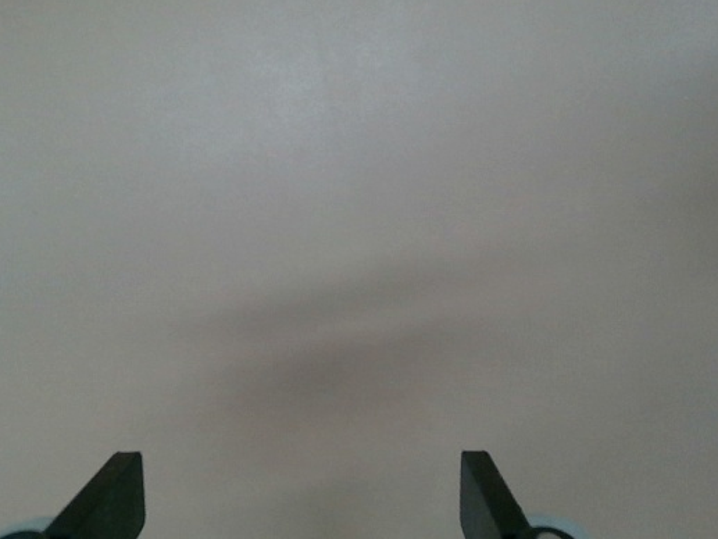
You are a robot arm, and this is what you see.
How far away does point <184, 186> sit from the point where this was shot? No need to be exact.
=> 21 inches
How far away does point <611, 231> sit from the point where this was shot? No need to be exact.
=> 22 inches
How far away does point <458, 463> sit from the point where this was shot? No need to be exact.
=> 24 inches
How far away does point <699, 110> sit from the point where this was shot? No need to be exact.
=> 22 inches
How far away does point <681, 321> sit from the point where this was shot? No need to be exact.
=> 23 inches
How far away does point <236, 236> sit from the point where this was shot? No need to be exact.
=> 22 inches
